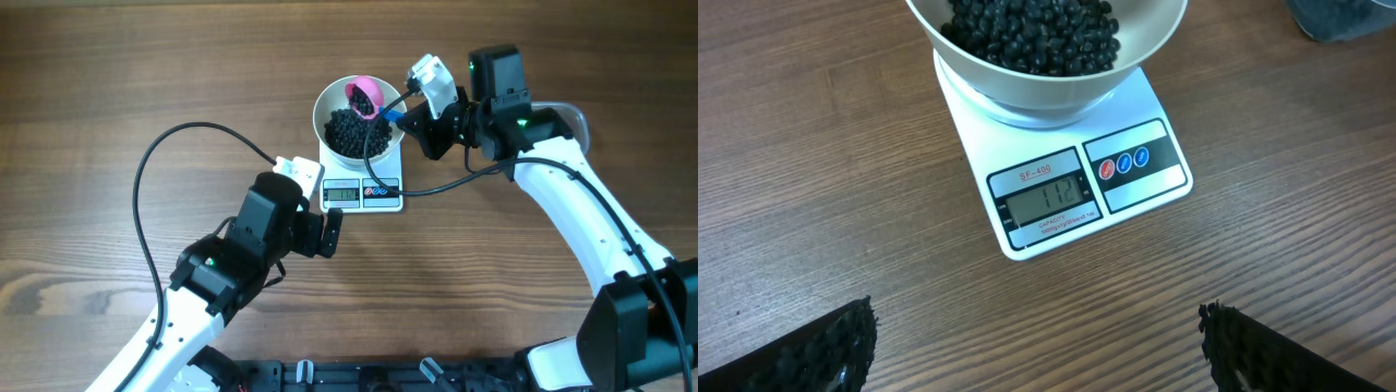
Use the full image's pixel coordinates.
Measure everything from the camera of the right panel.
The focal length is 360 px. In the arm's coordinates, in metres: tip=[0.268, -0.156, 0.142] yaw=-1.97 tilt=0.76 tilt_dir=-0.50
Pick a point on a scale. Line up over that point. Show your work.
Scale: at (1135, 179)
Going straight down, the gripper lands at: (1024, 311)
Gap right in the image ~ 0.076 m
Gap up in the image ~ 0.093 m
Image right, in the arm's axes = (cos(yaw), sin(yaw)) = (cos(-1.97), sin(-1.97)) = (-0.389, -0.921)
Image up, in the arm's axes = (-sin(yaw), cos(yaw)) = (0.921, -0.389)
Move = gap right * image right + gap up * image up = 0.076 * (-0.389, -0.921) + 0.093 * (0.921, -0.389) = (0.056, -0.106) m
Target = tip + move = (0.268, -0.156) + (0.056, -0.106) = (0.324, -0.262) m
Length of the move = sqrt(0.056**2 + (-0.106)**2) = 0.120 m
Lined up already (within 0.02 m)? 0.120 >= 0.02, so no
